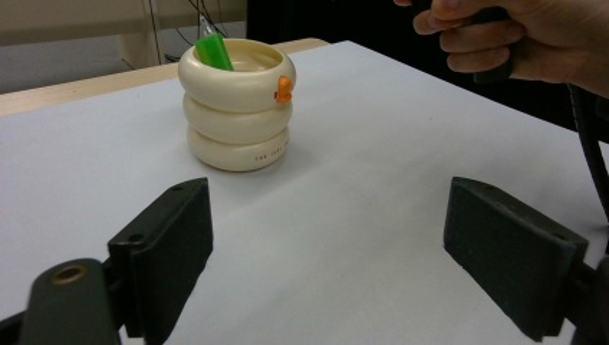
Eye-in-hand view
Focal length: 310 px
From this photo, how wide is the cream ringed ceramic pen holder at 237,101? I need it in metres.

Probably around 0.095m.

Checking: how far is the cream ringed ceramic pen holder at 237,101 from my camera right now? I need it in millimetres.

Close to 247mm.

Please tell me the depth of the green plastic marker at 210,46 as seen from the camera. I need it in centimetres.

Estimated at 26.7cm.

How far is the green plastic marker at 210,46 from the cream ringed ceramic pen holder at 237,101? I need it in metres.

approx 0.062m

